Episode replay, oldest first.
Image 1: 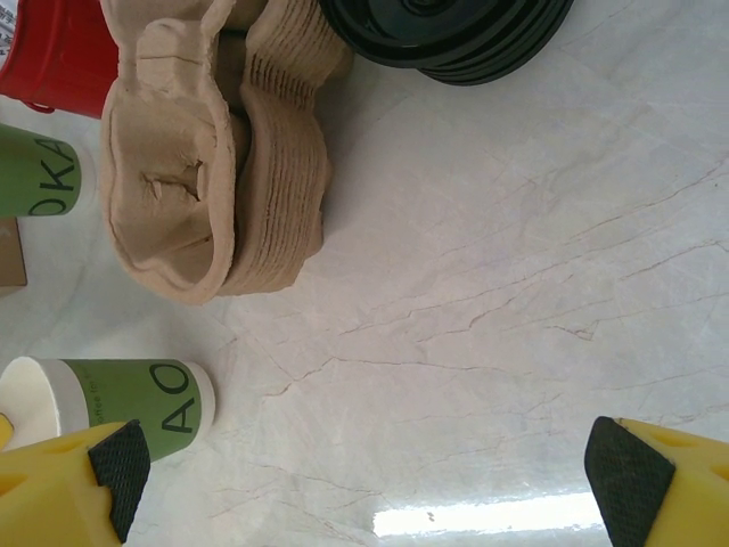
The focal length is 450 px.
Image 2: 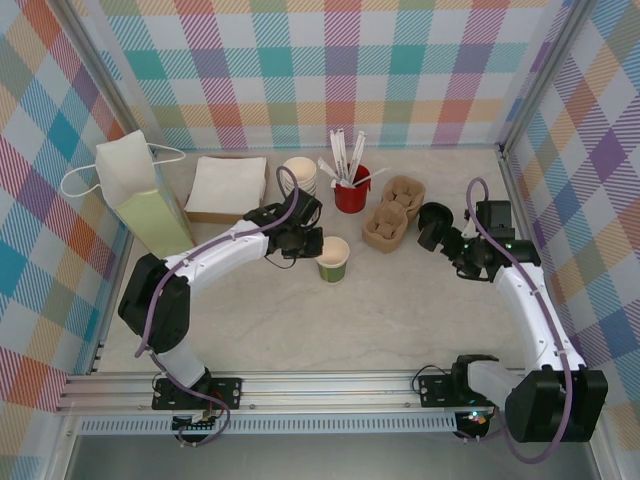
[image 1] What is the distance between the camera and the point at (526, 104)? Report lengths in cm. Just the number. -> 22.0
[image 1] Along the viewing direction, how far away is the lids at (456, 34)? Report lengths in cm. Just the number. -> 16.3
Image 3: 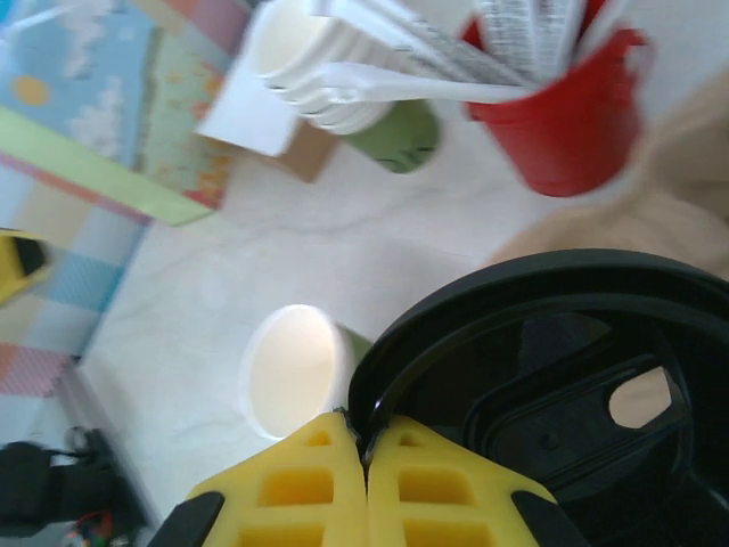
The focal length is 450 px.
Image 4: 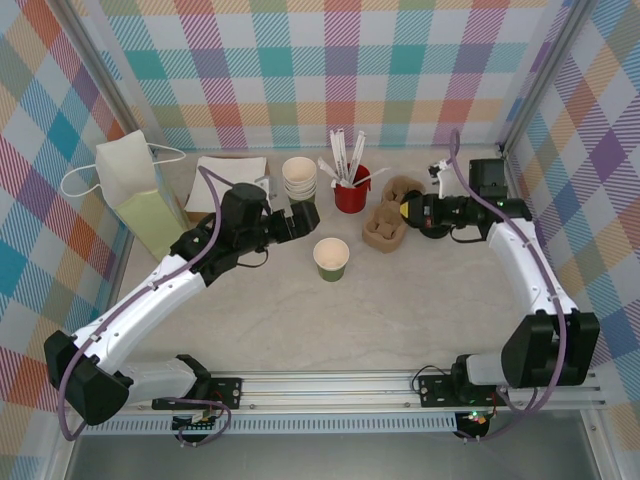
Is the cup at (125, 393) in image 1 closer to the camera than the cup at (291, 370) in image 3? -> Yes.
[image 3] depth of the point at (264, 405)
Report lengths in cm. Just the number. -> 31.0
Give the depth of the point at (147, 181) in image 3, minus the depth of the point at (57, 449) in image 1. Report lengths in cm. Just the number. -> 48.3
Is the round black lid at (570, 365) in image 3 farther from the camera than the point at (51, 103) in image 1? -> No.
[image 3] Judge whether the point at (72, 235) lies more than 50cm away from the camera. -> Yes.
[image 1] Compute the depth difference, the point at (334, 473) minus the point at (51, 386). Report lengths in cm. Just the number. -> 4.9
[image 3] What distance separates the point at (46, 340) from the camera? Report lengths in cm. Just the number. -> 75.4
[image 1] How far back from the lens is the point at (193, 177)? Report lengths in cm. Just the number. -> 25.2
